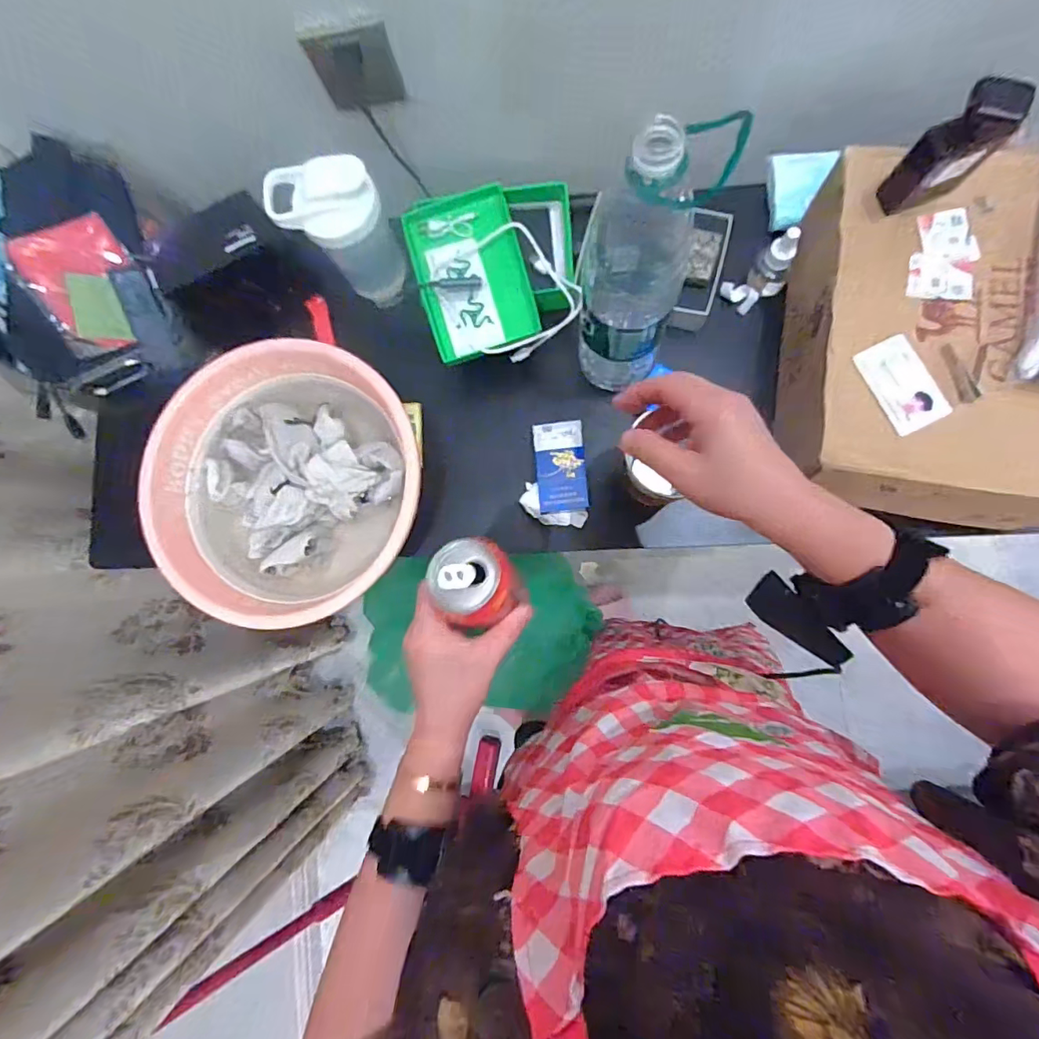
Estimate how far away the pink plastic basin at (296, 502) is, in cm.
56.1
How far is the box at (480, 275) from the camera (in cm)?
54.3
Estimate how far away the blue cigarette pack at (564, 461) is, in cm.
57.6
